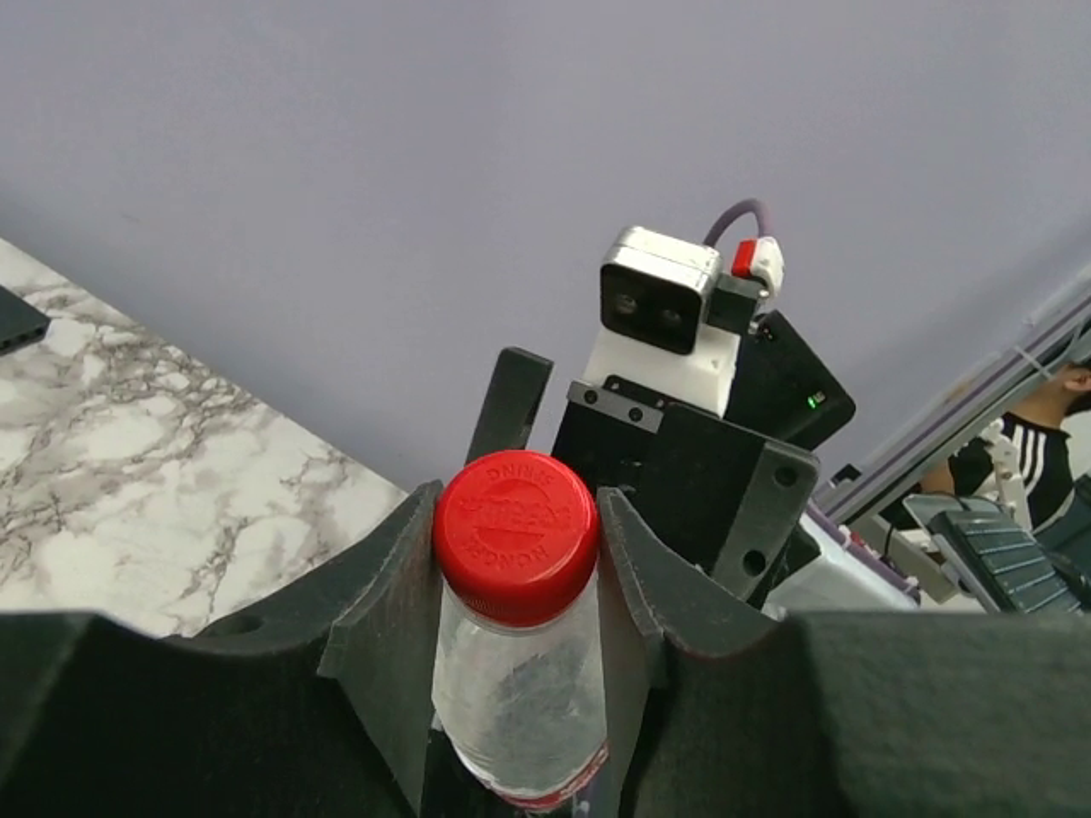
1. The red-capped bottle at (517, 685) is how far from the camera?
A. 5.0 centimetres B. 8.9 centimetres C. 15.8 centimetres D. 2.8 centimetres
C
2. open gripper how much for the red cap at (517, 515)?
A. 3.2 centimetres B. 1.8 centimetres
A
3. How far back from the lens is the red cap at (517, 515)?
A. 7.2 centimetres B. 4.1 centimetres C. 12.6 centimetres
C
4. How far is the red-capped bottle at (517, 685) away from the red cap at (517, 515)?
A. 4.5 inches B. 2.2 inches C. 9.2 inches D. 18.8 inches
B
